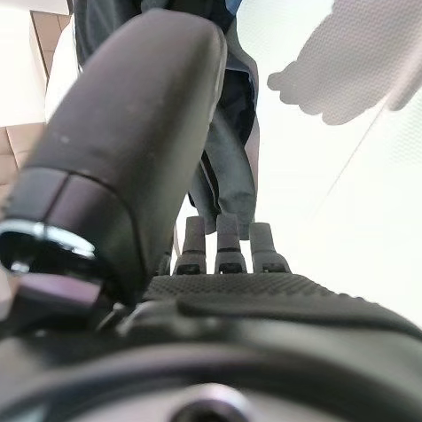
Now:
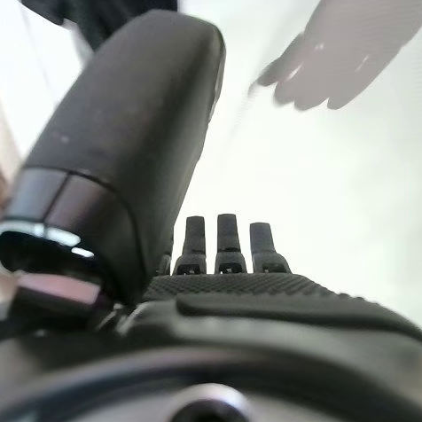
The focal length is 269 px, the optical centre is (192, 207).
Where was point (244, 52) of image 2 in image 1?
[346, 127]
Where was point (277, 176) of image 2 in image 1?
[402, 271]
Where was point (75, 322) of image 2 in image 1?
on the gripper
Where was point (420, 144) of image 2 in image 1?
out of view
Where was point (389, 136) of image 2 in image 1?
out of view
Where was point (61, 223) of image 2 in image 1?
on the gripper
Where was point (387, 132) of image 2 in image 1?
out of view
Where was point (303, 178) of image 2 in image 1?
out of view
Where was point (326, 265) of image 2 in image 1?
out of view
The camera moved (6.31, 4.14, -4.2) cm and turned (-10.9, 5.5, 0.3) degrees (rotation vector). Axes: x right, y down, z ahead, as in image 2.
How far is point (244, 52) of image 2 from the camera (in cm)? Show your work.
In image 1: (346, 127)
Lens distortion: small
With the camera's turn undone = (346, 127) rotated by (10.9, -5.5, -0.3) degrees = (323, 72)
Parallax in x = 323 − 244 = 79 px
Pixels from centre = 323 − 192 = 131 px
Depth = (focal length × move right − pixels from centre × move ahead) ÷ parallax = (269 × 6.31 − 131 × (-4.2)) ÷ 79 = (1697.39 − (-550.2)) ÷ 79 = 2247.59 ÷ 79 = 28.5 cm
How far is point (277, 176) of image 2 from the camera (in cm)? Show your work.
In image 1: (402, 271)
Lens distortion: too large to triangulate
Depth by eye ≈ 30.2 cm
